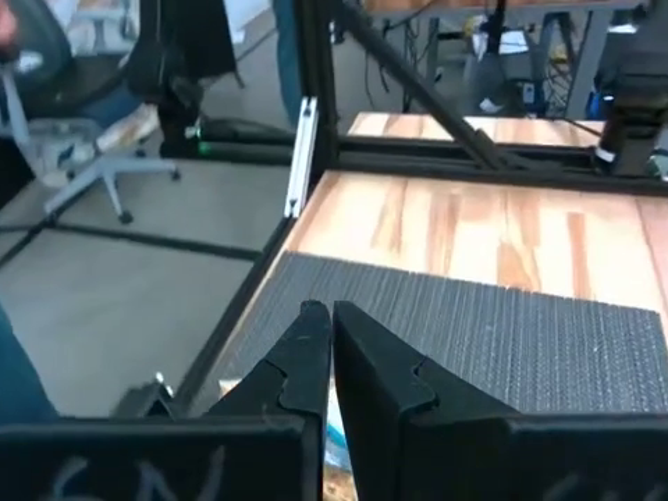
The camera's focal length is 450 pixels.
[INFO] sensor-to-point column 178, row 61 distance: 62.3 centimetres
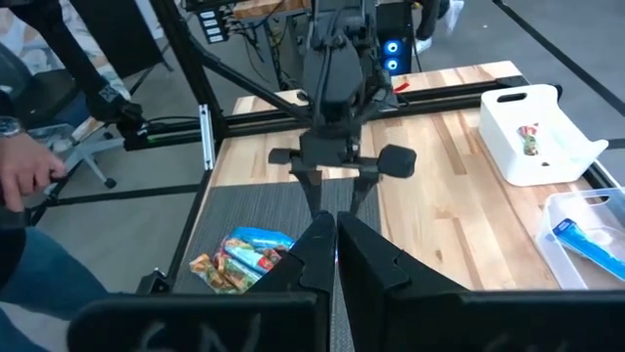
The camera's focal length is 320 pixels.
[INFO] sensor-to-point column 81, row 139 distance: 221.2 centimetres
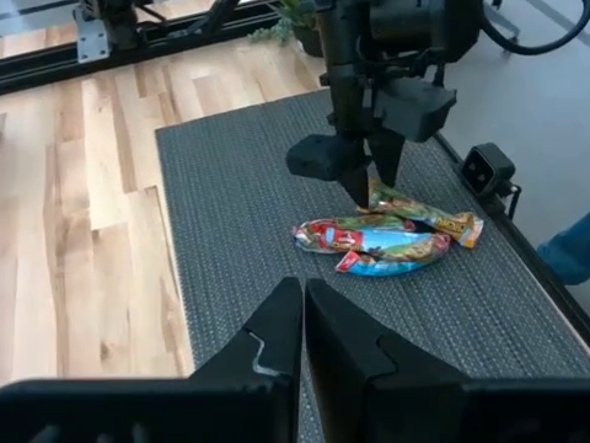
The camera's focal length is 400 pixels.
[INFO] sensor-to-point column 86, row 199 distance: 49.0 centimetres
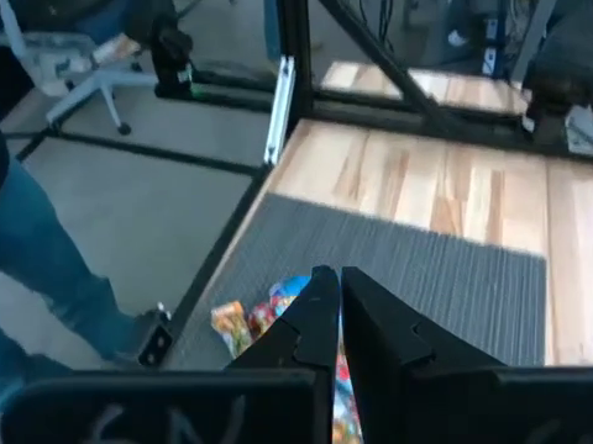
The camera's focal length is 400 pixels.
[INFO] sensor-to-point column 109, row 52 distance: 216.9 centimetres
